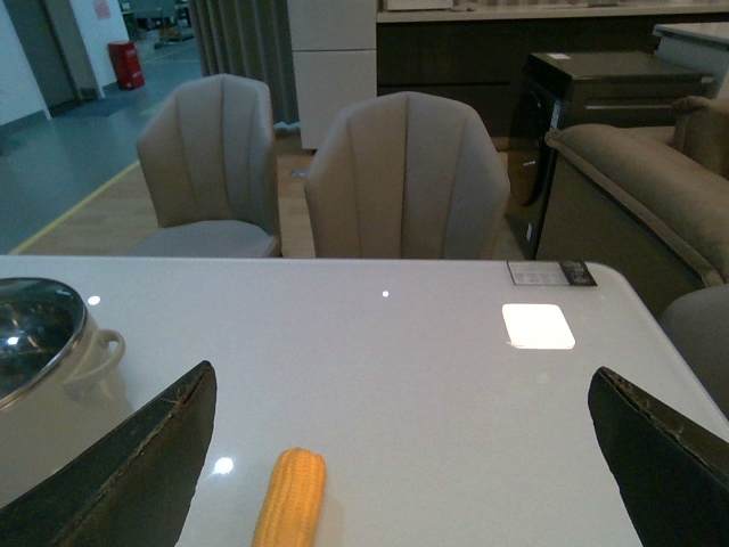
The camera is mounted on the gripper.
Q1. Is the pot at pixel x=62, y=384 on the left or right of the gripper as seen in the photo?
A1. left

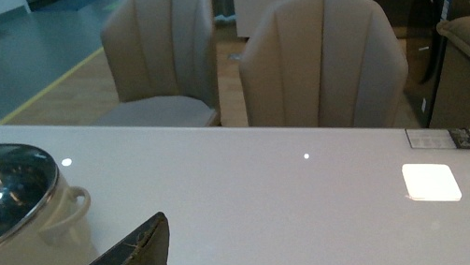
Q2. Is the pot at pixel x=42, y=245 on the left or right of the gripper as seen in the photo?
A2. left

